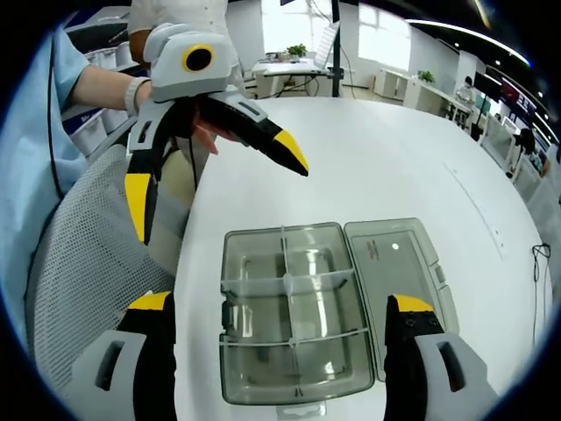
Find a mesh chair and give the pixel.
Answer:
[88, 290]

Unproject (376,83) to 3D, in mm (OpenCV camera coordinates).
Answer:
(2313, -3174, 3238)

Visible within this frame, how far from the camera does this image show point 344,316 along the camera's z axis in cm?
15.7

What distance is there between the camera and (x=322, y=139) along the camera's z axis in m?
0.377

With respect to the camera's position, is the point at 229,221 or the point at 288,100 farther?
the point at 288,100

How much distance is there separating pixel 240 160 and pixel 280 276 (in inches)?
9.24

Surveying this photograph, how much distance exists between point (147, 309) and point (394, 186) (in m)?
0.349

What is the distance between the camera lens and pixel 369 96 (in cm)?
312.8

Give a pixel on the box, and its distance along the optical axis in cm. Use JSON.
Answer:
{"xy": [264, 264], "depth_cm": 20.3}

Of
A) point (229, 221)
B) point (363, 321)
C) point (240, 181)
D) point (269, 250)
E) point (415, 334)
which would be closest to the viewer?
point (415, 334)

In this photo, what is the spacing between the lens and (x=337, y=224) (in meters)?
0.176

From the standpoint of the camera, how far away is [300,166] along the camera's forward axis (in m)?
0.155

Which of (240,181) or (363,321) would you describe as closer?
(363,321)

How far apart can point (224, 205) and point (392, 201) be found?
10.16 inches

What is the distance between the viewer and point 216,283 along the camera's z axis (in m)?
0.191

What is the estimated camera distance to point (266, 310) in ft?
0.558

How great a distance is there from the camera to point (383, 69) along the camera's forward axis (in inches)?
109.87

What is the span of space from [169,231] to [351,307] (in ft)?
0.829

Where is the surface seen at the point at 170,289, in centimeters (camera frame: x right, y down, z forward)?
(-16.1, 11.0, 21.9)
